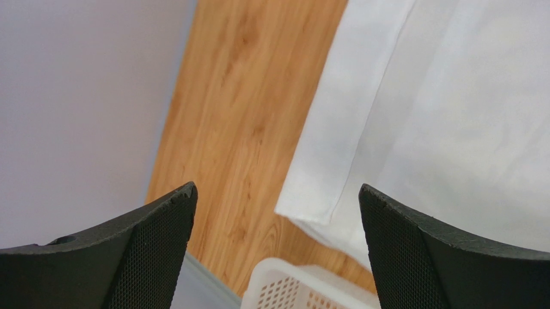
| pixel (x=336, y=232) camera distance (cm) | 39.6 |
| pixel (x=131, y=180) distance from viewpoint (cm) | 60.7 |
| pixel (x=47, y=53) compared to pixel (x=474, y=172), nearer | pixel (x=474, y=172) |
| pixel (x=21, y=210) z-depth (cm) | 46.2 |
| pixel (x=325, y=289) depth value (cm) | 29.6 |
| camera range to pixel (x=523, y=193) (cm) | 28.9 |
